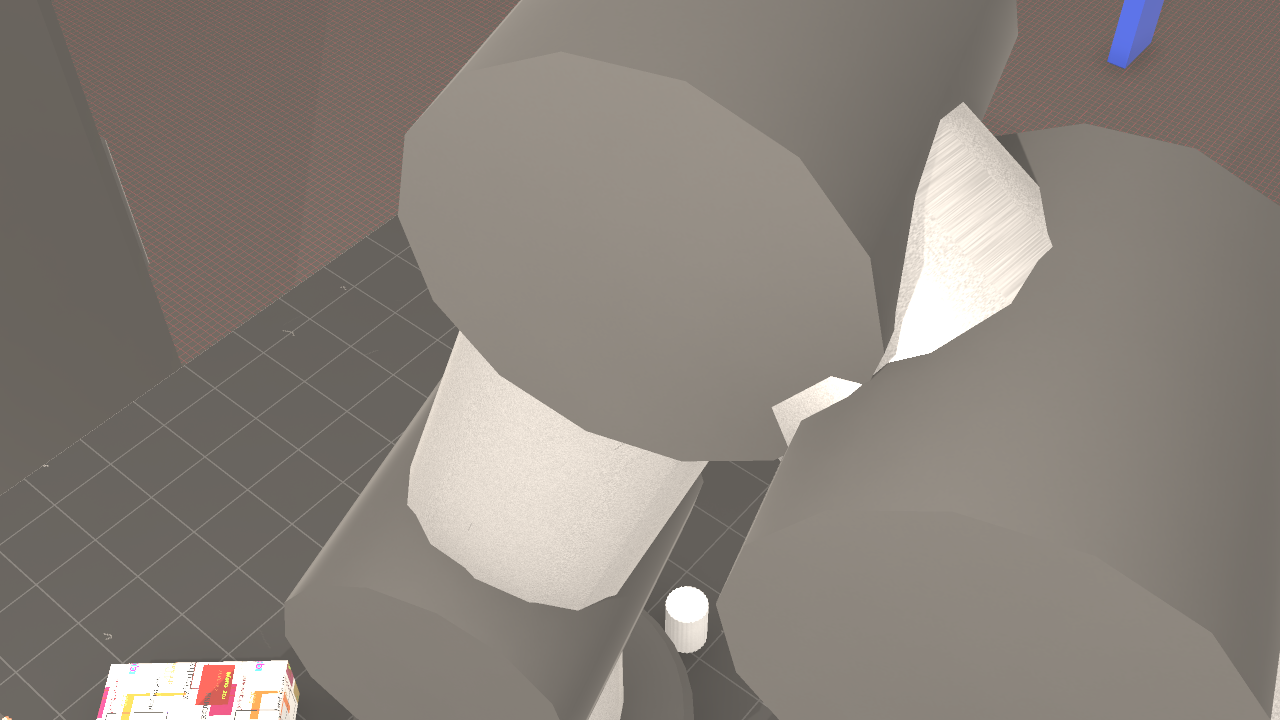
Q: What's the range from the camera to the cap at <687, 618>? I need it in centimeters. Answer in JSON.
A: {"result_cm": 59.1}
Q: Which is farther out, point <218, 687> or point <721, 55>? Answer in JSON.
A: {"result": "point <218, 687>"}
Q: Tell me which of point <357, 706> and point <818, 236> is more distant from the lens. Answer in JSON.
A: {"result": "point <357, 706>"}
